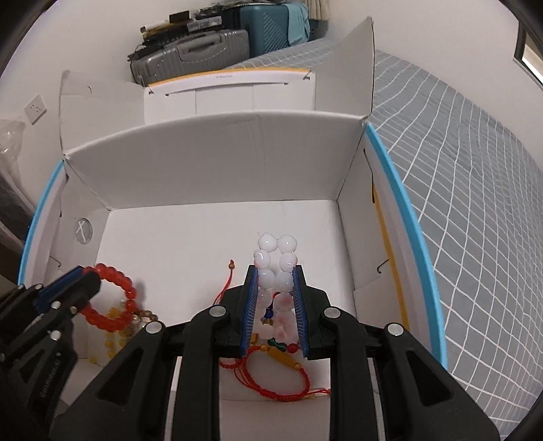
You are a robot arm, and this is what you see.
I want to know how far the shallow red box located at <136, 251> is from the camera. Not in the image
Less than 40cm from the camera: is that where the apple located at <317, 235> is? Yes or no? Not visible
In terms of distance from the camera, does the spot at <334, 246> exceed the open white cardboard box located at <210, 162>? Yes or no? Yes
